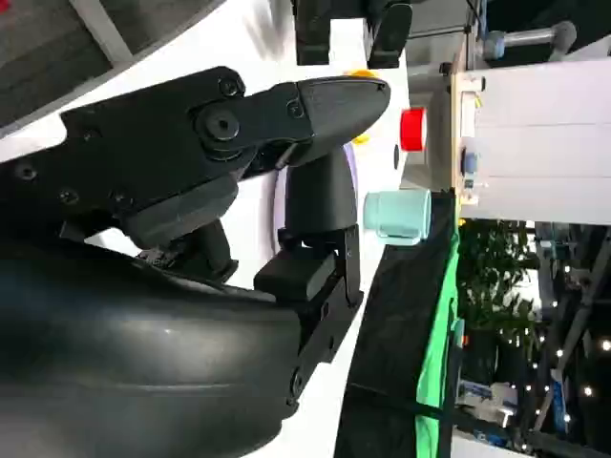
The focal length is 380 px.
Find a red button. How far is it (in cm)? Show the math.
Position in the image: (411, 130)
Endpoints: (412, 108), (412, 152)
Size in the image = 152 - 108 = 44 px
True size ≈ 9.6 cm
Depth = focal length × true size / size in the image = 380 × 9.6 / 44 = 82.9 cm
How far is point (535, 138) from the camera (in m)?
2.063
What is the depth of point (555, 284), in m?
4.551
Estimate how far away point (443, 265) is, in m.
1.047
